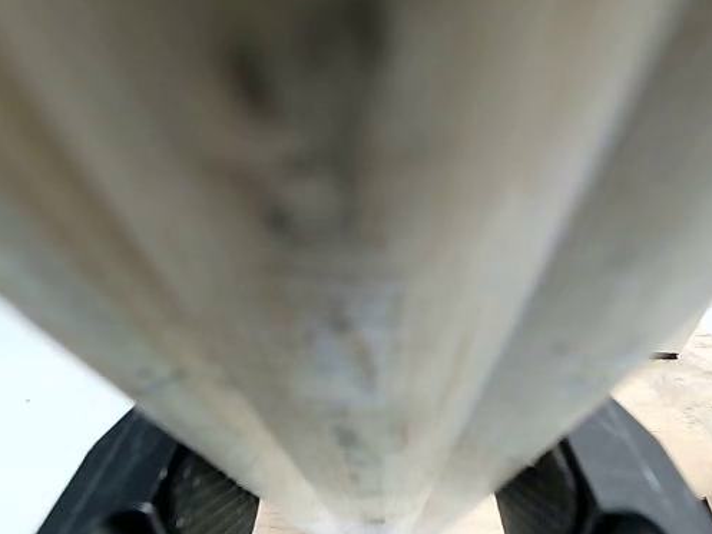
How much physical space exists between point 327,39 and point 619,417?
63 millimetres

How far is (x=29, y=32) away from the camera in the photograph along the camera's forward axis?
3.2 centimetres

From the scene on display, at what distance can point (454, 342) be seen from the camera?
45 millimetres

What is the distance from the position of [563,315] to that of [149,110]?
41mm

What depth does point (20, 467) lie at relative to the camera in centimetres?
17.6

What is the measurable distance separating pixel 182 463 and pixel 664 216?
64 mm

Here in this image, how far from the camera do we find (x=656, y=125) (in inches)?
1.28

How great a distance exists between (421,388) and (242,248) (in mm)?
26

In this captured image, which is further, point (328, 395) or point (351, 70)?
point (328, 395)

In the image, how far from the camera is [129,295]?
4.3 cm

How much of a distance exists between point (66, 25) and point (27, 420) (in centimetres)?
22.3

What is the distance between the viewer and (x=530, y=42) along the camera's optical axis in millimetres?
30

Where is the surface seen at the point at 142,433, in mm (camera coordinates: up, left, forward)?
(-24, 31, 63)

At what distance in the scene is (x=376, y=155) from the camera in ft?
0.109

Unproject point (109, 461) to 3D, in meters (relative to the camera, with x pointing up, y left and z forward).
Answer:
(-0.027, 0.034, 0.061)

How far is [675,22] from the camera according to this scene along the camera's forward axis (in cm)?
2.9

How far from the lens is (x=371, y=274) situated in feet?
0.128

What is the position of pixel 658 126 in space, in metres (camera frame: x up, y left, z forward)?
(0.011, -0.023, 0.033)

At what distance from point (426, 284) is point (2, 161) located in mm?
36
